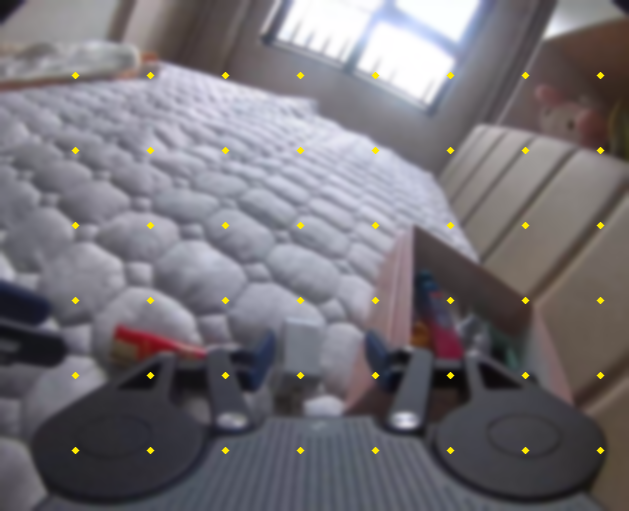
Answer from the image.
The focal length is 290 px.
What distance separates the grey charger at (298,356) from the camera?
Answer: About 16.1 cm
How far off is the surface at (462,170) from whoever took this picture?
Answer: About 88.1 cm
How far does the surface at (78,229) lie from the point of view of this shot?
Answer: About 18.4 cm
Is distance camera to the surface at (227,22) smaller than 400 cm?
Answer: Yes
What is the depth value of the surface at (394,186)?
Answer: About 69.5 cm
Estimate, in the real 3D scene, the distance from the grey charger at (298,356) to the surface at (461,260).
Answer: About 22.8 cm
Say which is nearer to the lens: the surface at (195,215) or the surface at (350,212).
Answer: The surface at (195,215)
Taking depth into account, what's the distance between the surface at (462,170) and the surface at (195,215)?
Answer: About 90.9 cm
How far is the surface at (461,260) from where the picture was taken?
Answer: About 30.1 cm
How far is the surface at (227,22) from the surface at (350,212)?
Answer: About 215.3 cm
